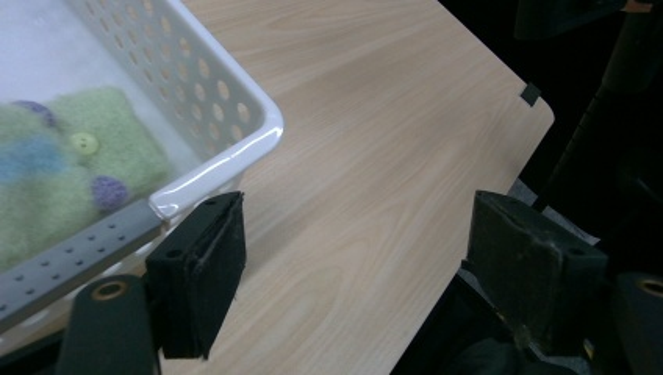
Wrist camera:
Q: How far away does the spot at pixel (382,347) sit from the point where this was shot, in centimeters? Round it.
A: roughly 20 centimeters
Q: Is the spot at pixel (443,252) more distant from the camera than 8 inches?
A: yep
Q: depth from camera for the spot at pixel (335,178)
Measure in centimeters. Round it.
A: roughly 25 centimeters
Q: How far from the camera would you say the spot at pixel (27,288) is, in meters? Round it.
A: roughly 0.09 meters
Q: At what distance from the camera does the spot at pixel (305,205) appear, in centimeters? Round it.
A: roughly 23 centimeters
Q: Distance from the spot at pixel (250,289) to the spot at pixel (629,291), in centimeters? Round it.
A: roughly 17 centimeters
